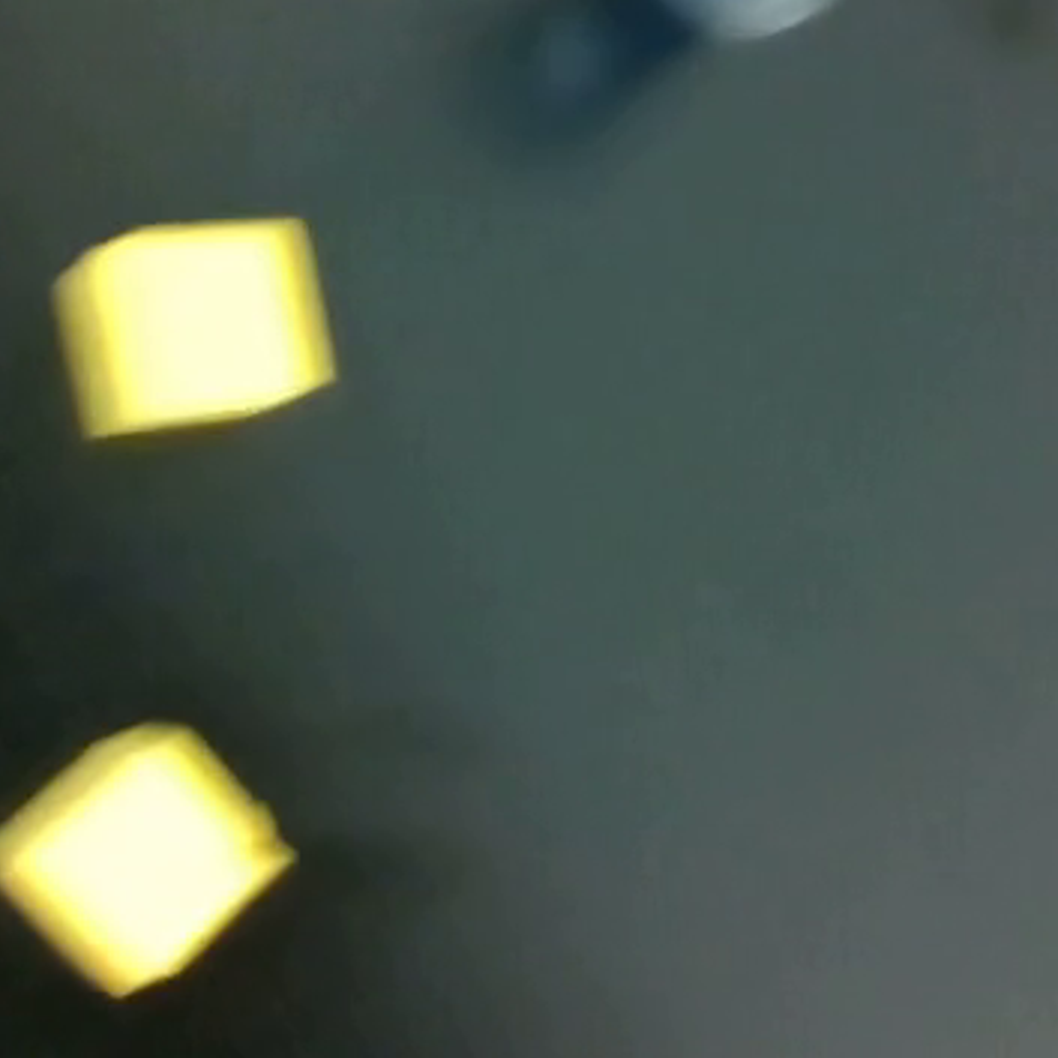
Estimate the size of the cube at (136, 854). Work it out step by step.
Physical size ≈ 5.0 cm
Endpoints: (50, 938), (227, 768)
Size in pixels = √((227 - 50)² + (938 - 768)²) = 245 px
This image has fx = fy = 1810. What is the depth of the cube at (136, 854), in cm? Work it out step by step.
Depth = focal length · physical size / size in pixels = 1810 · 5.0 / 245 = 36.9 cm
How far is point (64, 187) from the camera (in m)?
0.399
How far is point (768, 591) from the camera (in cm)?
47.0
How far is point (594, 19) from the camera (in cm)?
46.9
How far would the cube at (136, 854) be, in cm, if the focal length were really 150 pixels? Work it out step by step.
Depth = focal length · physical size / size in pixels = 150 · 5.0 / 245 = 3.1 cm
